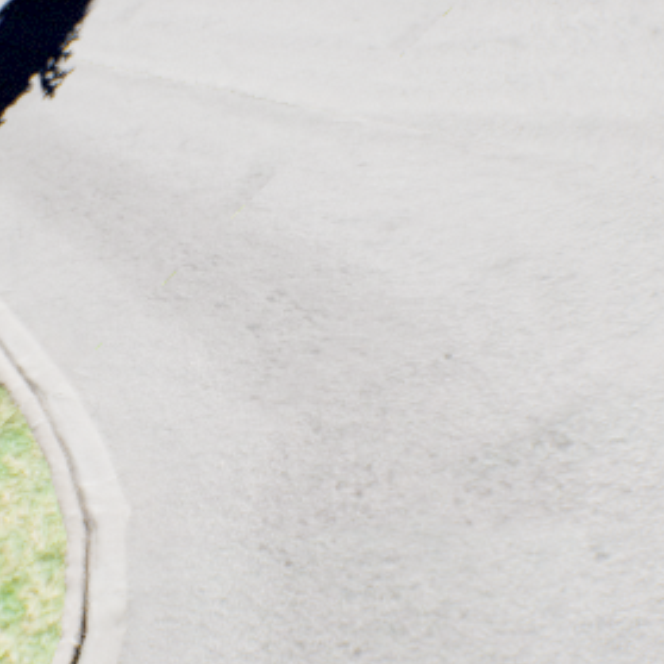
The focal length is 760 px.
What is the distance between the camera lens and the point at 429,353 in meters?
5.59

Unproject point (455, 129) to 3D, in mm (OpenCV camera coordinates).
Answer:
(1091, -1880, 7178)

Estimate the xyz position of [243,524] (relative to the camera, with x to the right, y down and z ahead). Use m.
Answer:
(-0.63, 1.31, 5.27)

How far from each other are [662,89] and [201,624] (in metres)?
5.30

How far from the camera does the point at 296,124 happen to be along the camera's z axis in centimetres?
853

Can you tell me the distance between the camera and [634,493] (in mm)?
4405

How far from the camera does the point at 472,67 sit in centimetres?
774

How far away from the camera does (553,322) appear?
534 cm

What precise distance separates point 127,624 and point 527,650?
259cm

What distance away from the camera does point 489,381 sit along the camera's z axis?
5233 millimetres

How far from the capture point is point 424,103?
7.68 m

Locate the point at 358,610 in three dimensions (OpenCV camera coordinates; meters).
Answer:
(0.12, 1.60, 4.56)

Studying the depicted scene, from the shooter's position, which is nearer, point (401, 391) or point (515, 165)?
point (401, 391)

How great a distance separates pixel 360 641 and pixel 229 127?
655 cm

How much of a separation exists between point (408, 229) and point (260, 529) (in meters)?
2.81

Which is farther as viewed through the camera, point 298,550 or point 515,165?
point 515,165

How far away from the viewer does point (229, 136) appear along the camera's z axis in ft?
29.7

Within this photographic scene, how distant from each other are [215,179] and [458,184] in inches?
121

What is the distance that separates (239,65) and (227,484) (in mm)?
6749

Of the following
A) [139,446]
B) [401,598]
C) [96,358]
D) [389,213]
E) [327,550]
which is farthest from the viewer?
[96,358]

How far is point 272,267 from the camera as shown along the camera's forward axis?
7.02m

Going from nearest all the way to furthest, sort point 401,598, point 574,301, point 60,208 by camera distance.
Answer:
point 401,598, point 574,301, point 60,208
